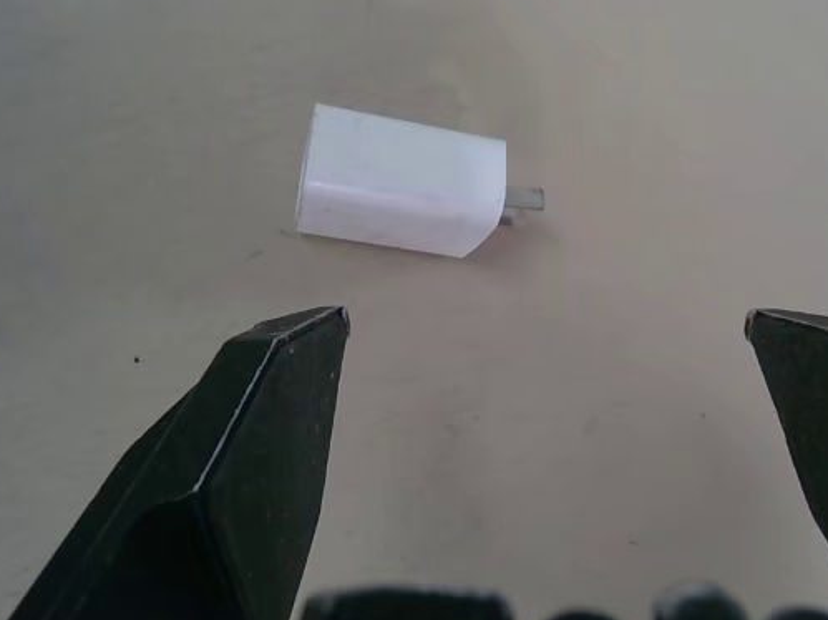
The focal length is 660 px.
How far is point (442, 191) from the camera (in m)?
0.14
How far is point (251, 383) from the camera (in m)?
0.07
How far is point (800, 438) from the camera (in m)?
0.09
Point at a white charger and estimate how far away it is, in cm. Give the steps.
Pixel: (402, 183)
Edges: (412, 247), (432, 126)
Apparent size = √((432 - 412)² + (247 - 126)²) = 123 px
Physical size ≈ 2.8 cm
Distance = focal length × physical size / apparent size = 660 × 2.8 / 123 = 15.0 cm
